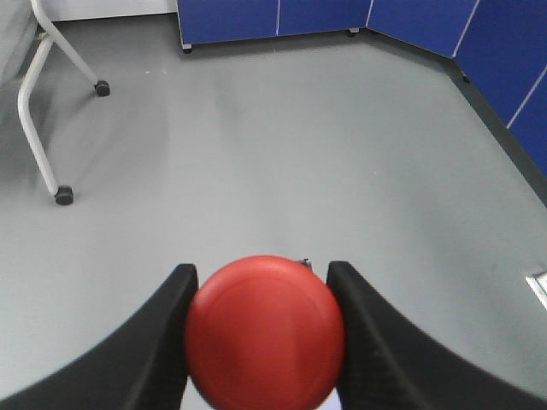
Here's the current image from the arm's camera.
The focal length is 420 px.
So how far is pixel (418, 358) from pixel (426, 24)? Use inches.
72.9
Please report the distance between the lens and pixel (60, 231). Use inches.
49.5
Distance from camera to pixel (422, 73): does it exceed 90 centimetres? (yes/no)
Yes
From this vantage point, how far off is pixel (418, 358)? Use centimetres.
7.7
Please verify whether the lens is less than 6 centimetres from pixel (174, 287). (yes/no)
No
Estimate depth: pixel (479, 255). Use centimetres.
124.0
